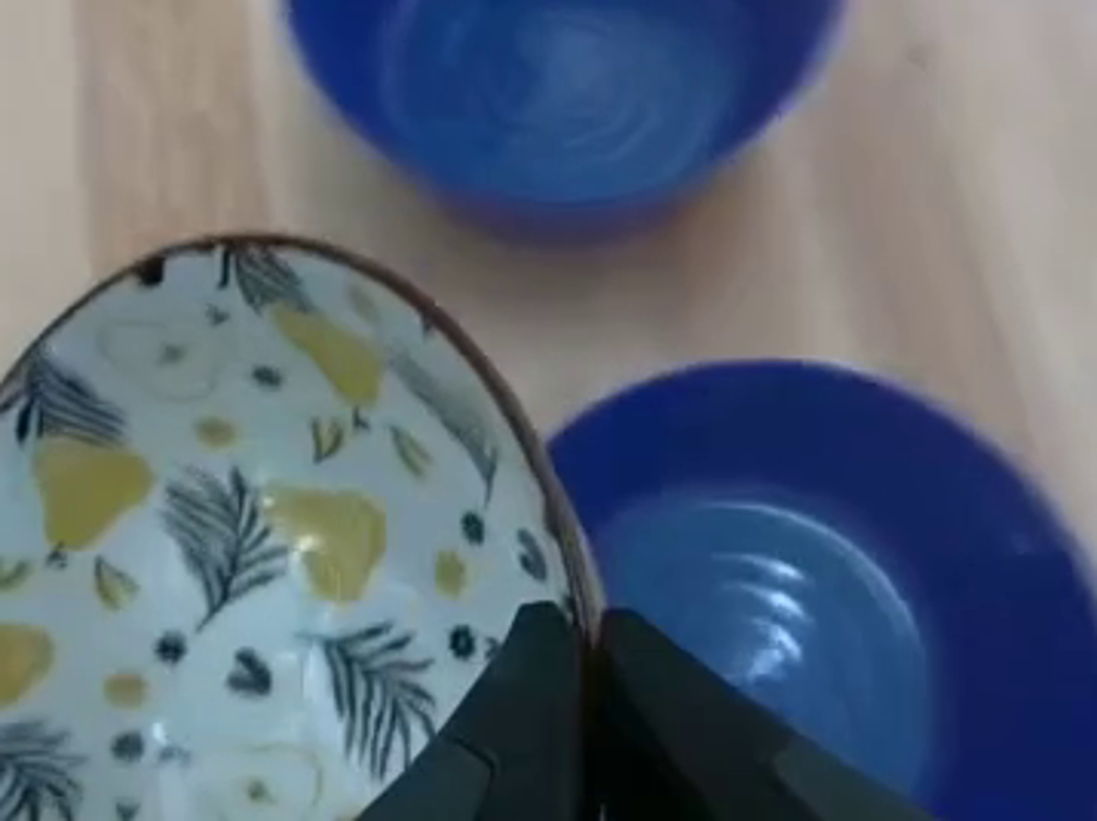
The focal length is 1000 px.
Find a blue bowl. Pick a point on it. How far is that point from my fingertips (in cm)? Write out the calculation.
Where the fingertips would meet: at (584, 645), depth: about 10.9 cm
Blue bowl: at (556, 53), depth: about 25.3 cm
Ahead = object depth - fingertip depth = 25.3 - 10.9 = 14.4 cm
Right of the fingertips: about 0.7 cm
Down from the fingertips: about -12.6 cm
Distance = sqrt(ahead^2 + right^2 + down^2) = sqrt(14.4^2 + 0.7^2 + (-12.6)^2) = 19.1 cm
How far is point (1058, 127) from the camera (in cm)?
24.1
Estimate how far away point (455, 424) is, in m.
0.127
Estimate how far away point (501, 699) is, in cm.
8.2
